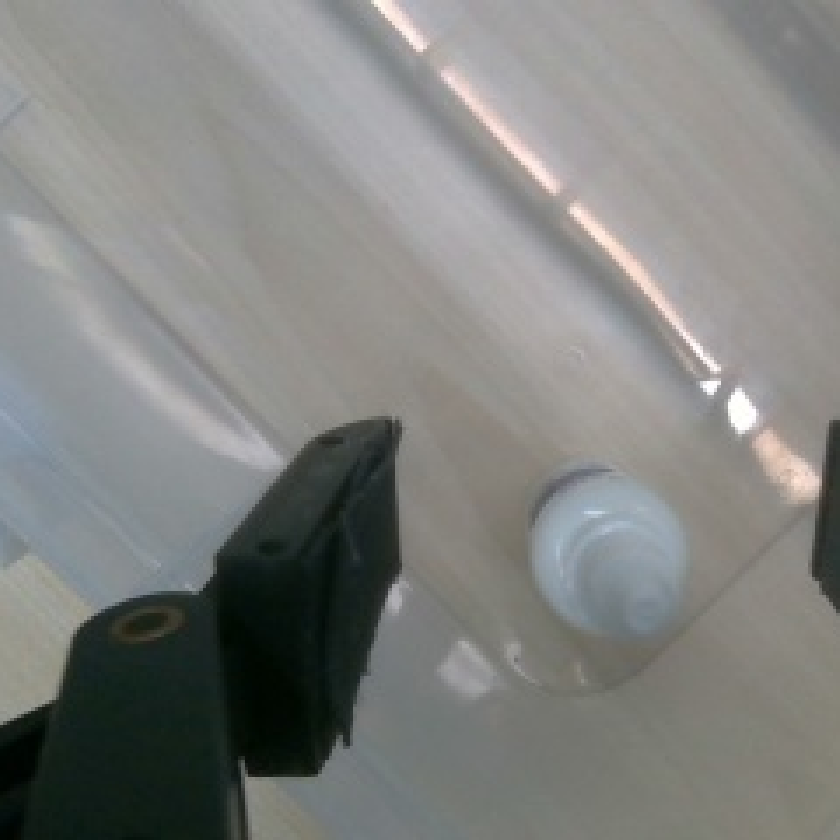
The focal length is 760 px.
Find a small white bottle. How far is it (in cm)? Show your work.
Location: (607, 547)
Endpoints: (533, 553), (684, 553)
Size in the image = 684 − 533 = 151 px
Actual size ≈ 3.1 cm
Depth = focal length × actual size / size in the image = 760 × 3.1 / 151 = 15.6 cm
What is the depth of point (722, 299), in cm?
20.3
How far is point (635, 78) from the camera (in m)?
0.20
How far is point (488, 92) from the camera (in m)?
0.20
